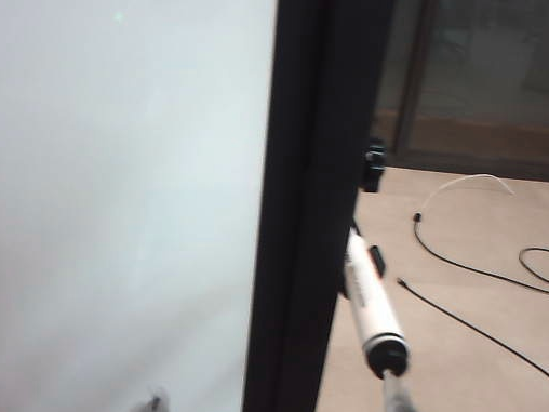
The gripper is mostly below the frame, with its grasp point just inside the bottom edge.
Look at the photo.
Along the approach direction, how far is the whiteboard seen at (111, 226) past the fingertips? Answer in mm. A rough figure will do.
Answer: roughly 101 millimetres
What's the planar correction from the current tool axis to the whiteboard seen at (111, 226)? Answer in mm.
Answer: 77 millimetres to the left; 25 millimetres down
